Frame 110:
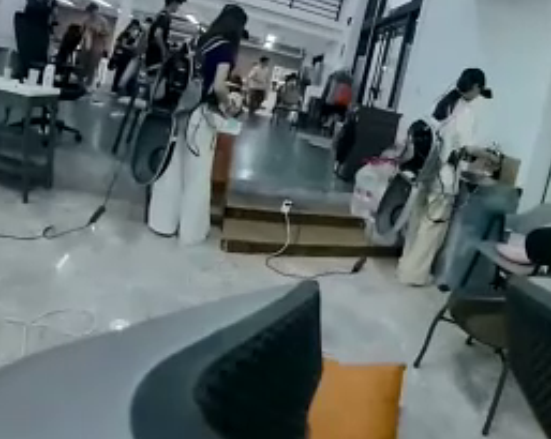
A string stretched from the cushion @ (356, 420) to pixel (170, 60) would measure 2.01 m.
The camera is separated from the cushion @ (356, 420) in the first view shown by 0.84 m.
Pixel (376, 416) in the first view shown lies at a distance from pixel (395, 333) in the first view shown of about 0.90 m.
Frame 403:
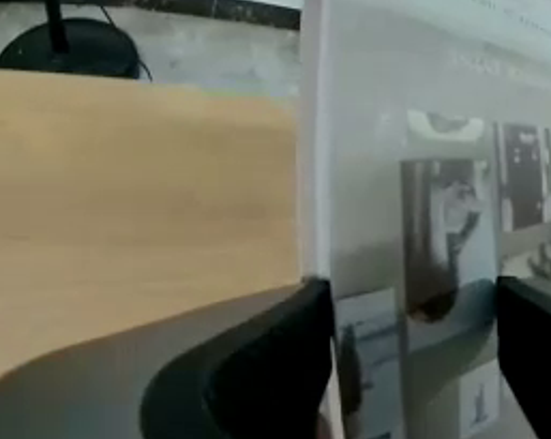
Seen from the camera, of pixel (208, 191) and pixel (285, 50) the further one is pixel (285, 50).
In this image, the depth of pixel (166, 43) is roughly 0.93 m.
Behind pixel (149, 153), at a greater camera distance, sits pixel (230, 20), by 0.75 m.
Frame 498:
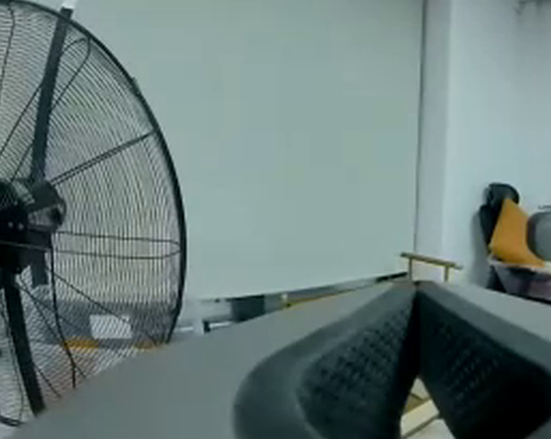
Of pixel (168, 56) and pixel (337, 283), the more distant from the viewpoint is pixel (337, 283).
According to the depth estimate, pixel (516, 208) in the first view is 1.83 m from the camera.
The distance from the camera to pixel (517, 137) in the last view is 1.75 m.
